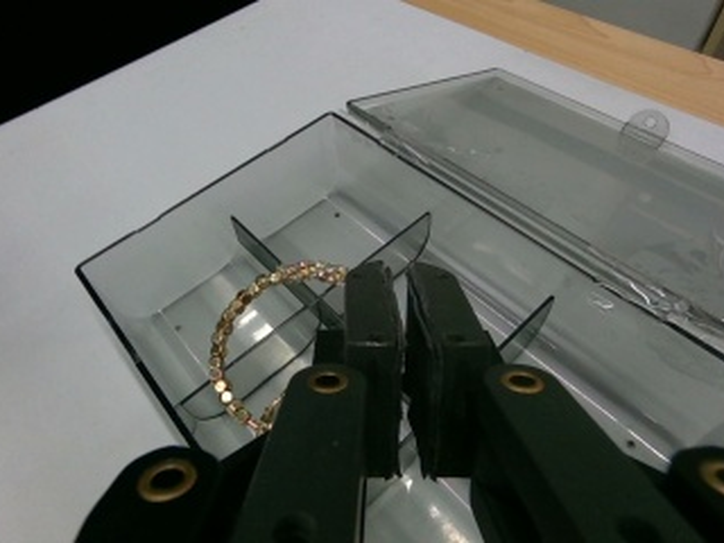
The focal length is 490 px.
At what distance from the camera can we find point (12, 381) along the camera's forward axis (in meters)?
0.198

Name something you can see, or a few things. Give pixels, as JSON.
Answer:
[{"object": "gold bead bracelet", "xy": [240, 308]}]

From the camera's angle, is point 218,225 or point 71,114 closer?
point 218,225

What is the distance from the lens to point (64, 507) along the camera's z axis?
0.546 feet

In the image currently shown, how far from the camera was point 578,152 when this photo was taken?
0.244m

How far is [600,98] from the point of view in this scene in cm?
27.1

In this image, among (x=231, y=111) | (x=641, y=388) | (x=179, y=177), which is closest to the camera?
(x=641, y=388)

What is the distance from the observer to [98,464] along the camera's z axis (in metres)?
0.174

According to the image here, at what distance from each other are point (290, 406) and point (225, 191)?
0.482 ft

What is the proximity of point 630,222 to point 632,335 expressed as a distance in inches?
2.37

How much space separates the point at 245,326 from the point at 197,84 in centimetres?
19.9

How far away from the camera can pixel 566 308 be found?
0.563ft

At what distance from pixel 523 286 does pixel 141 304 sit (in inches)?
5.97

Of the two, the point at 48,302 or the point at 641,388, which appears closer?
the point at 641,388

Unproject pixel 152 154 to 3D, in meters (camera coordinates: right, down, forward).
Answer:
(-0.120, -0.067, 0.280)

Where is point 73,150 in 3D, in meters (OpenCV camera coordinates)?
(-0.172, -0.072, 0.289)

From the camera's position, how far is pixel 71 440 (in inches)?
7.11

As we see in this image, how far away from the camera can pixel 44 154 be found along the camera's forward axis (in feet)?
0.947
